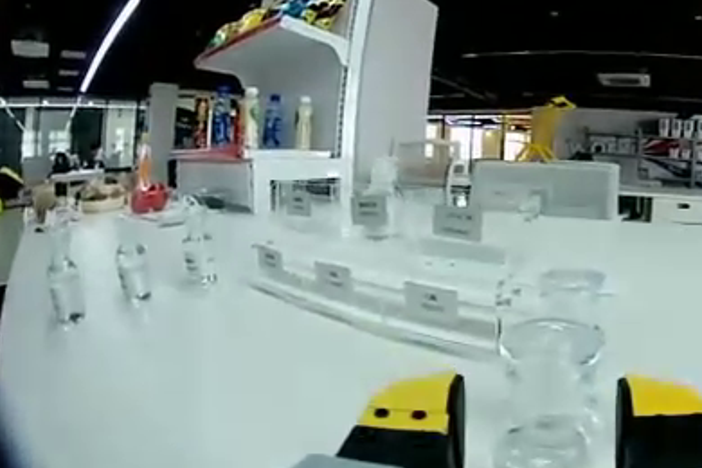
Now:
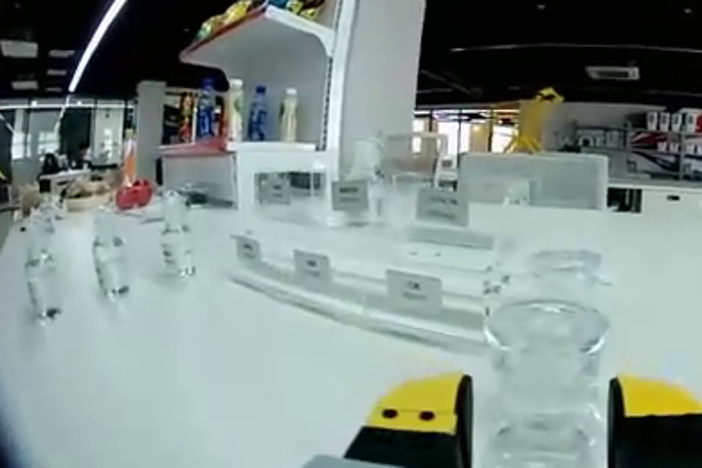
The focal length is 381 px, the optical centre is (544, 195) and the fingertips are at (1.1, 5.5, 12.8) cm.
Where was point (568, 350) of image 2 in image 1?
[570, 362]
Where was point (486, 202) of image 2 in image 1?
[499, 210]
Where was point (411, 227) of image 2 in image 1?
[427, 240]
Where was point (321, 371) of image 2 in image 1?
[343, 375]
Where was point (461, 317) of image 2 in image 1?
[476, 327]
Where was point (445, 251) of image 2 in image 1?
[459, 262]
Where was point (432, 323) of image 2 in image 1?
[449, 332]
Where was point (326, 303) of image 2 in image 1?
[344, 310]
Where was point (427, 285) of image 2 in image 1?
[444, 297]
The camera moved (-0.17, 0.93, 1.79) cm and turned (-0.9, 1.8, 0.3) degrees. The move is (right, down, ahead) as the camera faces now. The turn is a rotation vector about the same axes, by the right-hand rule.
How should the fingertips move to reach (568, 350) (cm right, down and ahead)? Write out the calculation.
Match in image 1: (570, 362)
Lens distortion: small
With the camera's turn undone = (570, 362) rotated by (0.9, -1.8, -0.3) degrees = (559, 355)
Disparity in x = 559 - 568 = -9 px, too small to triangulate
Depth: about 10.8 cm
Right of the camera: about 0.7 cm
Down from the camera: about 4.7 cm
Offset = (right, down, depth) - fingertips = (0.7, 4.7, 10.8) - (1.1, 5.5, 12.8) = (-0.4, -0.8, -2.0) cm
Between the fingers? yes
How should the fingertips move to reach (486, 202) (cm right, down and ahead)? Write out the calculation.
Match in image 1: (499, 210)
Lens distortion: small
With the camera's turn undone = (499, 210) rotated by (0.9, -1.8, -0.3) degrees = (487, 204)
Disparity in y = 204 - 202 = 2 px, too small to triangulate
Depth: about 32.8 cm
Right of the camera = (x - centre x) * depth / focal length = (486 - 544) * 32.8 / 381 = -5.0 cm
Down from the camera = (y - centre y) * depth / focal length = (202 - 195) * 32.8 / 381 = 0.6 cm
Offset = (right, down, depth) - fingertips = (-5.0, 0.6, 32.8) - (1.1, 5.5, 12.8) = (-6.1, -4.9, 20.0) cm
Between the fingers? no
